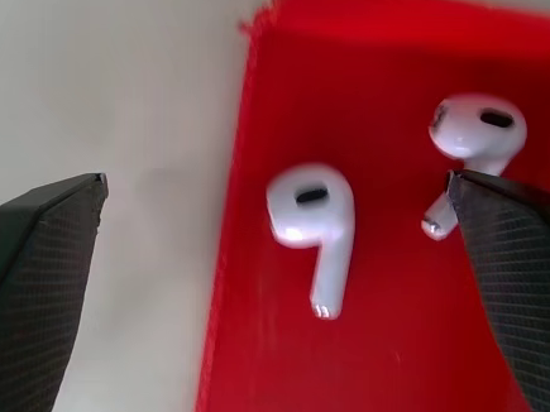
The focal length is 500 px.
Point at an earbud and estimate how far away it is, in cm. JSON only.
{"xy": [310, 204], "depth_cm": 10.3}
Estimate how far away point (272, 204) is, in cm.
10.5
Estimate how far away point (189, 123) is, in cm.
10.8
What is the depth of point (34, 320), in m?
0.068
